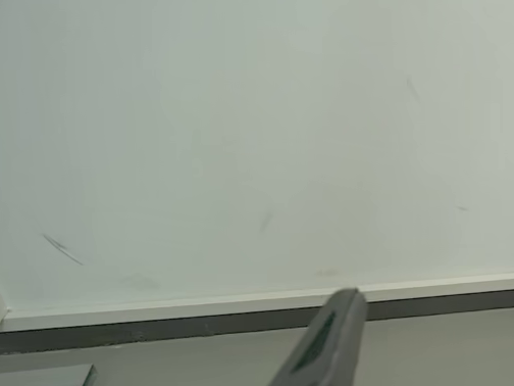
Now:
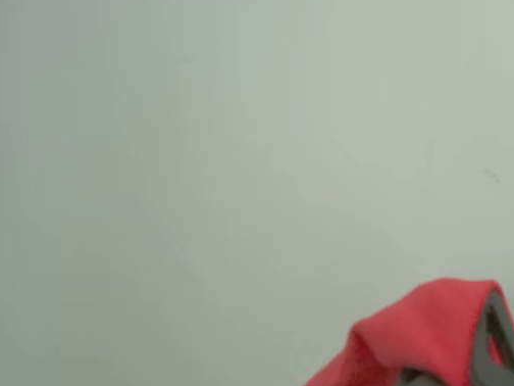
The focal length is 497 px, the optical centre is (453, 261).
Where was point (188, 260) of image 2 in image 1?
[410, 70]
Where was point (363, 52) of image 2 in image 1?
out of view
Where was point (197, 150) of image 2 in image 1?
out of view
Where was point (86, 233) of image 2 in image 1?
[331, 20]
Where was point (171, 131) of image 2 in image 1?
out of view
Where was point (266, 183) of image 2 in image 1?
out of view
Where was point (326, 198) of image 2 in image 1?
out of view
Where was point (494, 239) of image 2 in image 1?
out of view
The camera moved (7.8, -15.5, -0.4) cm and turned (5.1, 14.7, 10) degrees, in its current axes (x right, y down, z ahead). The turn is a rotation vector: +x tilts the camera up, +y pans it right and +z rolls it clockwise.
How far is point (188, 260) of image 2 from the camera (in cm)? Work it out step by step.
Same point in image 1: (410, 70)
Lens distortion: small
With the camera's turn undone = (410, 70) rotated by (-5.1, -14.7, -10) degrees = (249, 131)
Disparity in y = 131 - 260 = -129 px
Pixels from centre = 131 - 261 = -130 px
Depth = (focal length * move down - pixels from centre * move ahead) / disparity = (497 * (-15.5) - (-130) * (-0.4)) / (-129) = (-7703.5 - 52) / (-129) = -7755.5 / (-129) = 60.1 cm
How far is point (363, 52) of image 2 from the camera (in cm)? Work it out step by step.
Same point in image 1: out of view, so can't triangulate
Estimated depth ≈ 59.0 cm
